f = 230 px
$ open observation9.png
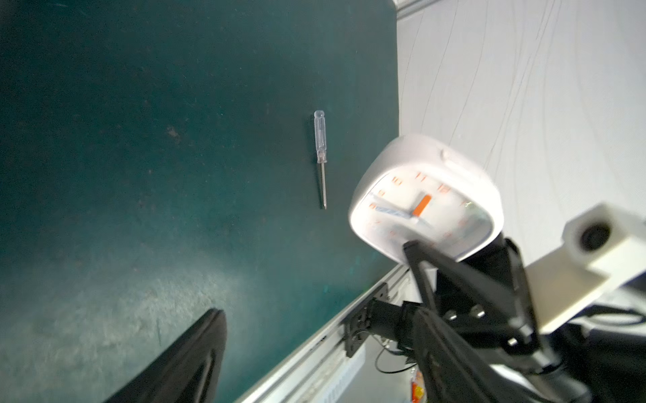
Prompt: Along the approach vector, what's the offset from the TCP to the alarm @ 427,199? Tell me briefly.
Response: About 6.5cm along the axis.

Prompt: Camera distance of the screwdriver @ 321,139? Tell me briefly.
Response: Close to 35.2cm.

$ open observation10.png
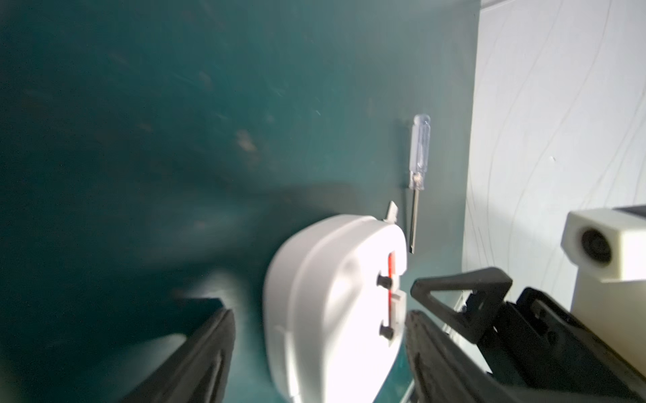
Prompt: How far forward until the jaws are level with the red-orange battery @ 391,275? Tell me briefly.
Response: 4.6cm from the fingertips.

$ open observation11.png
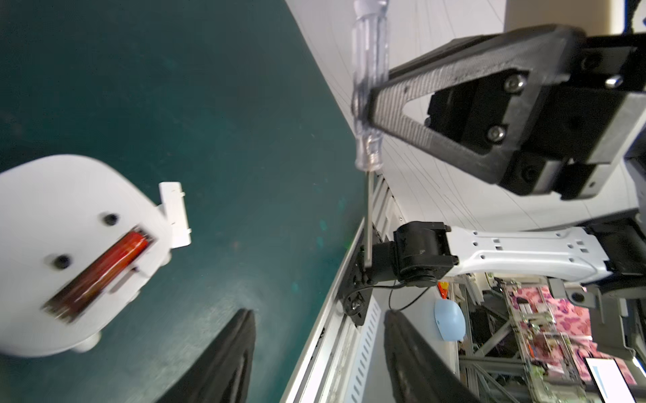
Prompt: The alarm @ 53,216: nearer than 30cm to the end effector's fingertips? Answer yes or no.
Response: yes

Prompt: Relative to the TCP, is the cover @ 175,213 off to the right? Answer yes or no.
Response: no

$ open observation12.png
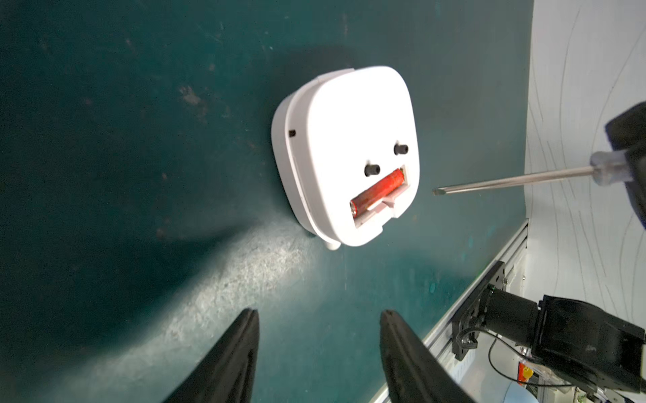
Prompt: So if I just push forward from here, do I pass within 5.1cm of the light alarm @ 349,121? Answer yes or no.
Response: no

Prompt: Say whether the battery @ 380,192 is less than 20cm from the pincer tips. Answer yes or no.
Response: yes

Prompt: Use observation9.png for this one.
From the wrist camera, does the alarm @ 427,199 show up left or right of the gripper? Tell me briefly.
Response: The answer is right.

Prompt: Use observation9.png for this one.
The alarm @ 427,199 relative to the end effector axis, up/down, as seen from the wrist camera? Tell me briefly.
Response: I'd say 2.1cm up.

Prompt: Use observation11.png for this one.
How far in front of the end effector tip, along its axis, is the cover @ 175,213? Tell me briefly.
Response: 11.3cm.

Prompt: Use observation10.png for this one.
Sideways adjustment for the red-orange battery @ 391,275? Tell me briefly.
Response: Around 4.5cm right.

